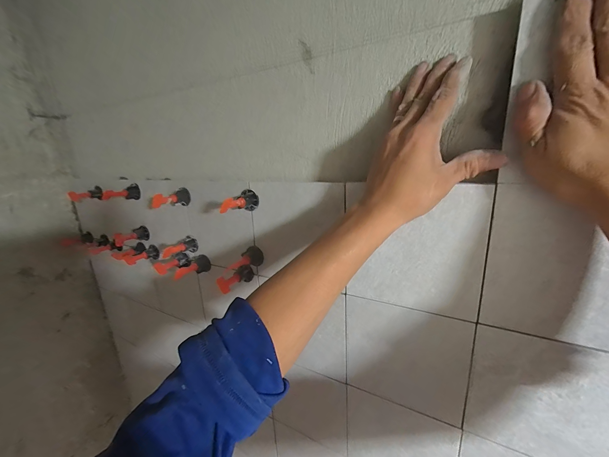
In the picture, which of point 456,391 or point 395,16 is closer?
point 395,16

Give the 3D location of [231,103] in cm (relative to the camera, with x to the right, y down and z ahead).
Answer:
(-10.6, -18.1, 39.3)

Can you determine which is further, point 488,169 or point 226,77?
point 226,77

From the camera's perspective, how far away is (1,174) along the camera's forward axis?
58.1cm

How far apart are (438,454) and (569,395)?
18.5cm

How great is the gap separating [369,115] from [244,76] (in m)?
0.18

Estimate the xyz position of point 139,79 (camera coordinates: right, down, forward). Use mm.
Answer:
(-313, -283, 512)

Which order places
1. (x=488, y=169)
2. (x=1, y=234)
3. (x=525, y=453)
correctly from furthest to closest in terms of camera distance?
(x=1, y=234)
(x=525, y=453)
(x=488, y=169)

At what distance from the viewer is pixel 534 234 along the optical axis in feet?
0.81

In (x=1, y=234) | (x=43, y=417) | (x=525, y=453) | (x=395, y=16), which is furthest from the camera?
(x=43, y=417)

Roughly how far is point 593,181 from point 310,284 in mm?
217

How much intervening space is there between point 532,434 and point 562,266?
0.641 ft

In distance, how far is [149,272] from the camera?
25.63 inches

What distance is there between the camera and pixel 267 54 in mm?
349

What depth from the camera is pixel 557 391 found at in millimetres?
271

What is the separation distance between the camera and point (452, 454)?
348mm

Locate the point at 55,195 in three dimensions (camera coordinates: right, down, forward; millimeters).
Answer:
(-615, -82, 668)

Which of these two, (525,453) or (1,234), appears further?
(1,234)

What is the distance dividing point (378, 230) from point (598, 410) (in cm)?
27.3

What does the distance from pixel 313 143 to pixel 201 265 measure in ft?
0.98

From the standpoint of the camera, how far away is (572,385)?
26.3 cm

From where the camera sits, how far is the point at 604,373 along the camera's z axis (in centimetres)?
24.8

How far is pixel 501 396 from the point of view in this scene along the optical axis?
11.75 inches
